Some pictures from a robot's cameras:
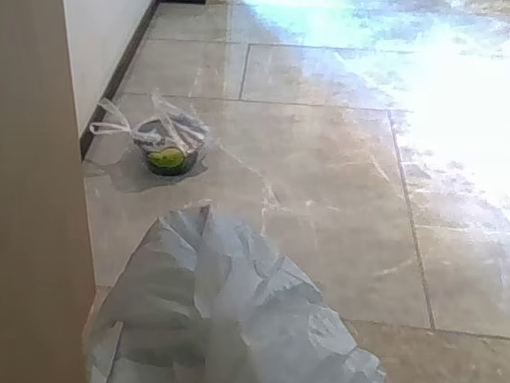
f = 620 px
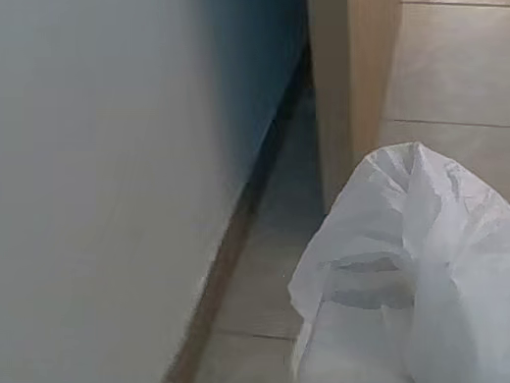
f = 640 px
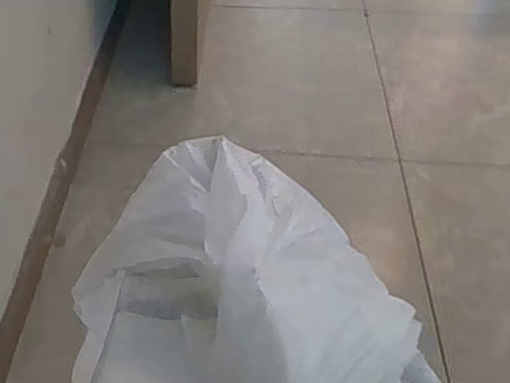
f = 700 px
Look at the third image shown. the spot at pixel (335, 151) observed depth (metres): 1.37
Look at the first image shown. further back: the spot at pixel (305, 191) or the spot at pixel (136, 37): spot at pixel (136, 37)
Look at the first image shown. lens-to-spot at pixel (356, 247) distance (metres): 1.31
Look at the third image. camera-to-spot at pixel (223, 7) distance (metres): 1.81
